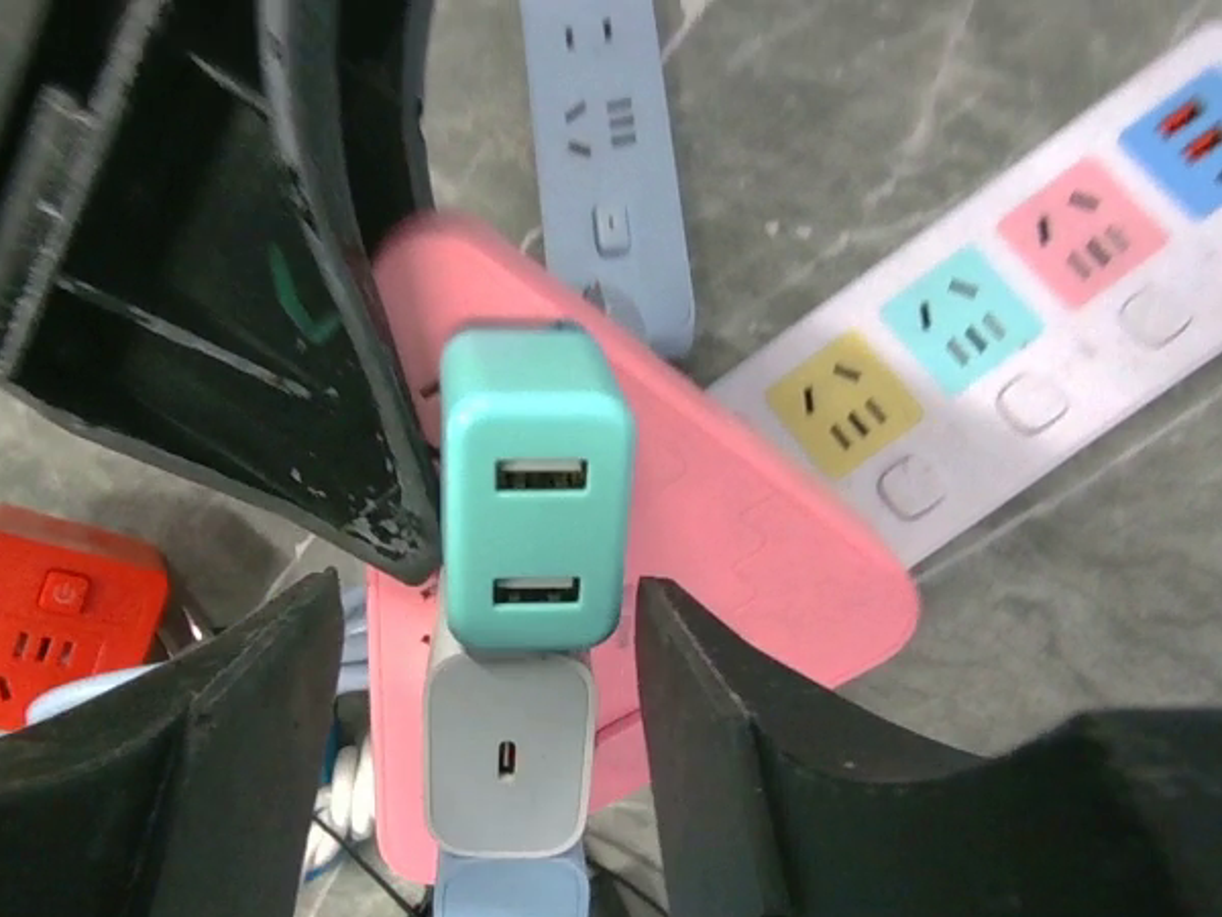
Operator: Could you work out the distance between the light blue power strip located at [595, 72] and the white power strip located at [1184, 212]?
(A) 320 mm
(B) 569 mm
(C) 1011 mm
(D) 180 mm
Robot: D
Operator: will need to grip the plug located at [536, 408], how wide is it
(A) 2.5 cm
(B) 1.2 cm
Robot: A
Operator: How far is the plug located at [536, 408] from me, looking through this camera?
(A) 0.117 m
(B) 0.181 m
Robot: A
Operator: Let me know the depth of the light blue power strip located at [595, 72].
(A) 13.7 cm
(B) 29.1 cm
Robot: B
